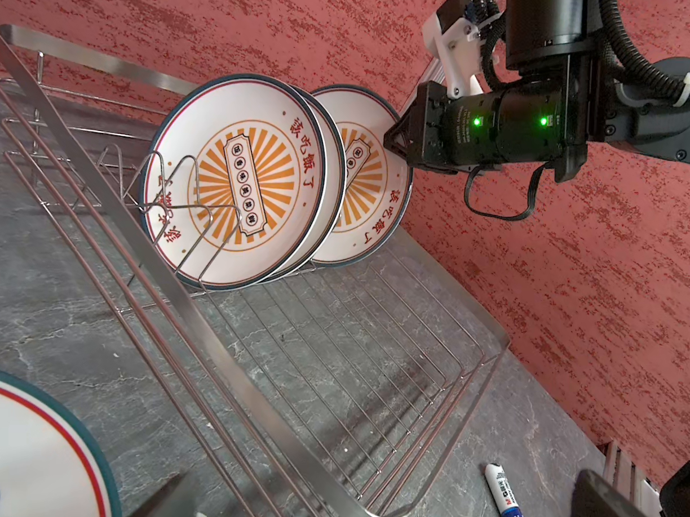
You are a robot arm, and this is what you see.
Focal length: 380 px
Pick the nearer of the surface at column 231, row 275 and the surface at column 529, row 15. surface at column 529, row 15
Pick the nearer of the surface at column 439, row 374 and the surface at column 140, row 459. surface at column 140, row 459
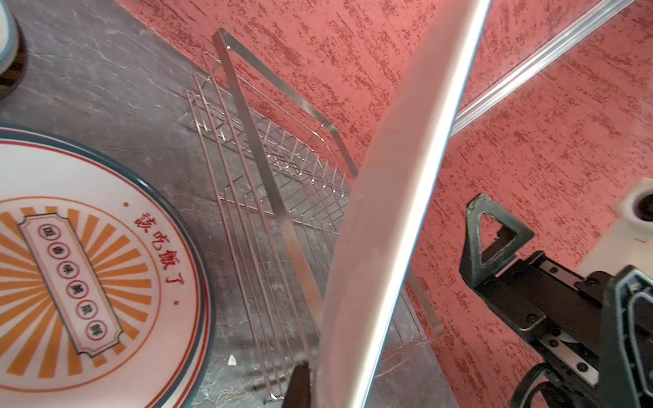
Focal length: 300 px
Pick the nearer of the surface at column 638, row 66 and the surface at column 552, row 342. surface at column 552, row 342
Pick the nearer of the surface at column 507, row 238 and the surface at column 61, row 50. surface at column 507, row 238
